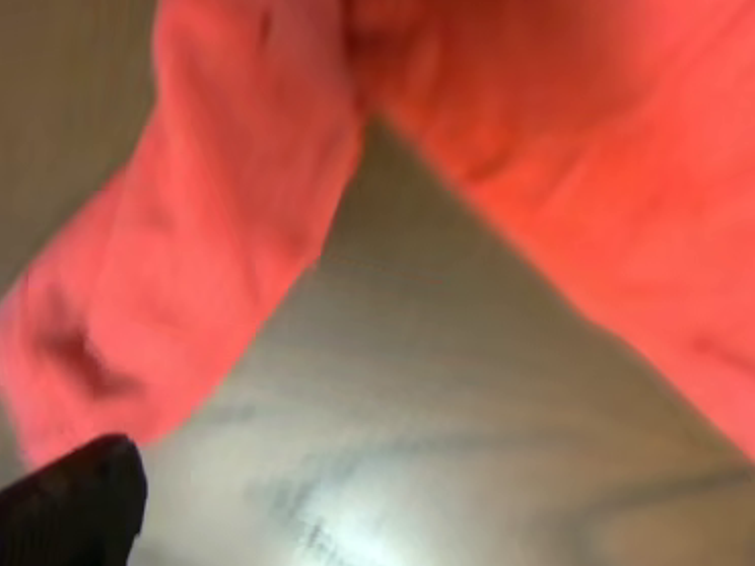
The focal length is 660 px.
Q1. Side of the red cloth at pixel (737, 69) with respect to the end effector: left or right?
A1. Right.

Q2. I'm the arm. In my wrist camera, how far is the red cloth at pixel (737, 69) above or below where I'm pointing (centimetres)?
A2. 1.2 centimetres up.

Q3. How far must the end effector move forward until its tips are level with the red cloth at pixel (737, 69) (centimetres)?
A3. 20.9 centimetres.

